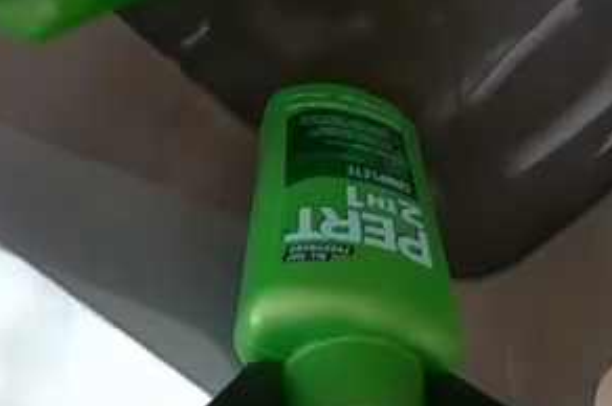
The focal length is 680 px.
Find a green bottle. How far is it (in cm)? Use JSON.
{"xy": [348, 310], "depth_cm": 10.2}
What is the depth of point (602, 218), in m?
0.180
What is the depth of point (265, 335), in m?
0.106
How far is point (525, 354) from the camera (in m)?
0.210
